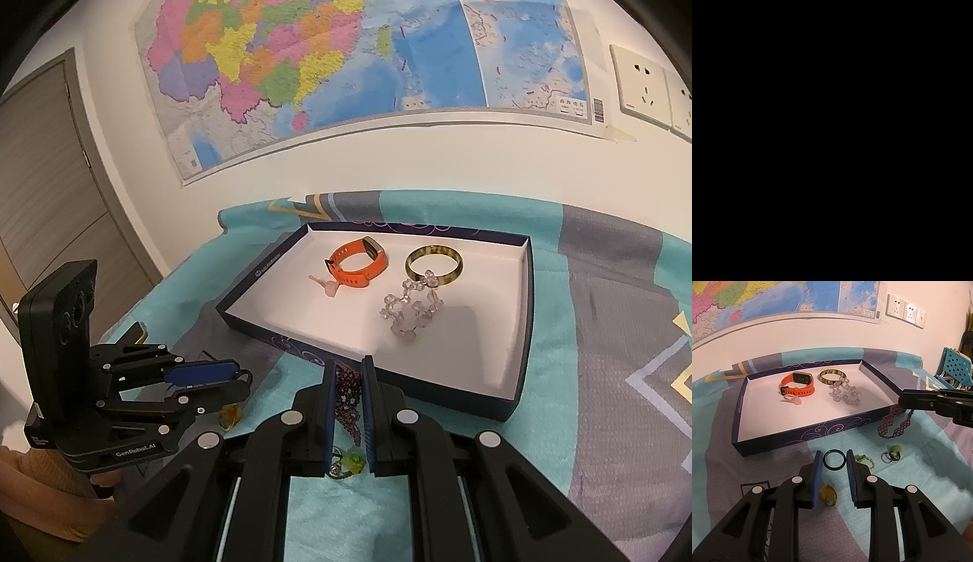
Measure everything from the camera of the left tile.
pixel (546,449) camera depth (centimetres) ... 10.8
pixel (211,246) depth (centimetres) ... 53.1
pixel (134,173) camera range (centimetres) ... 82.5
